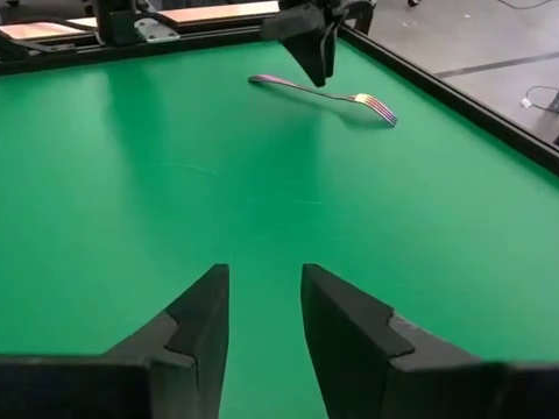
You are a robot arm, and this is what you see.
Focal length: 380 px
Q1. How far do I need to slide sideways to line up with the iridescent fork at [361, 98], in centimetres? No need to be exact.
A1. 15 cm right.

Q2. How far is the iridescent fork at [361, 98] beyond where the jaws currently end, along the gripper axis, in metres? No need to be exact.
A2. About 0.39 m.

